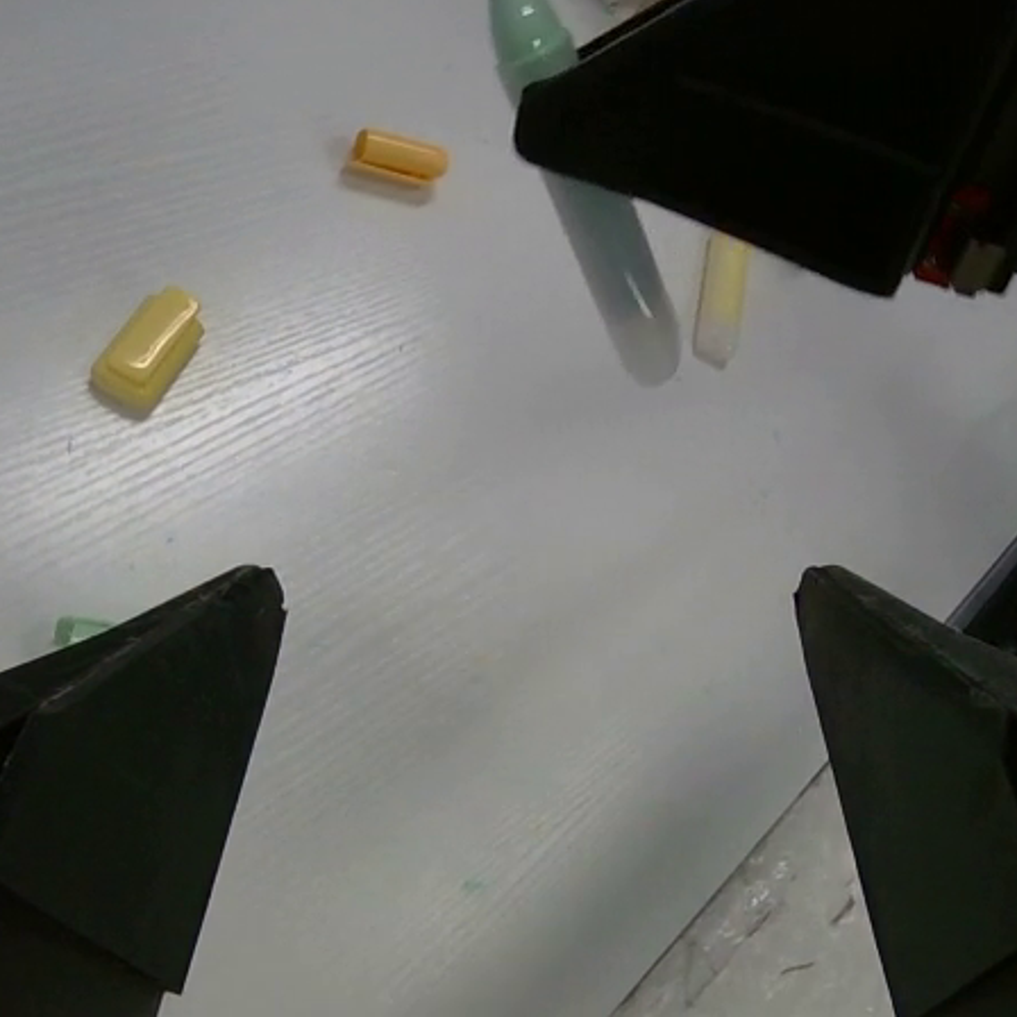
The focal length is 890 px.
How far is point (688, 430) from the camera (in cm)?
44.8
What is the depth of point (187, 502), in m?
0.32
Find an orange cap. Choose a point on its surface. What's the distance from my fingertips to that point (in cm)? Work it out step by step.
Where the fingertips would meet: pixel (536, 582), depth ~ 14.9 cm
Orange cap: pixel (400, 160), depth ~ 39.3 cm
Forward = object depth - fingertip depth = 39.3 - 14.9 = 24.4 cm
Right of the fingertips ~ -7.0 cm
Down from the fingertips ~ -16.1 cm
Total distance = sqrt(forward**2 + right**2 + down**2) = sqrt(24.4**2 + (-7.0)**2 + (-16.1)**2) = 30.1 cm
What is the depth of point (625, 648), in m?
0.39
